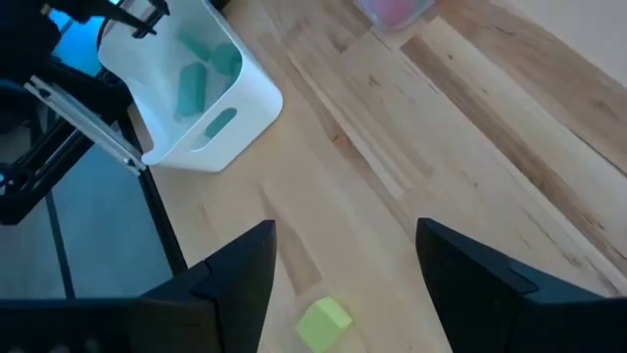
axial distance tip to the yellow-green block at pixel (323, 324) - 9.5 cm
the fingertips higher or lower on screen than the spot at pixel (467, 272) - higher
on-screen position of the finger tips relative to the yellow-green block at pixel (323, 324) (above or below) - above
